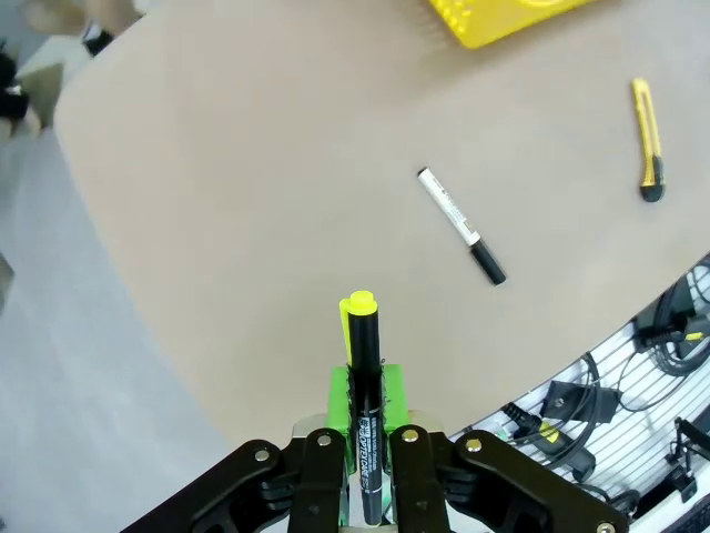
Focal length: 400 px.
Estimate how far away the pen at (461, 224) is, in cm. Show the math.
Actual size ≈ 13.7 cm
Edge pixels: (422, 169), (502, 282)
Size in the image = √((502 − 422)² + (282 − 169)²) = 138 px
Distance from the camera = focal length × actual size ÷ size in the image = 400 × 13.7 ÷ 138 = 39.7 cm
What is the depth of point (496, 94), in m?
0.366
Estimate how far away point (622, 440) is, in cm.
57.3
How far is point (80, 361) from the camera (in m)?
1.377
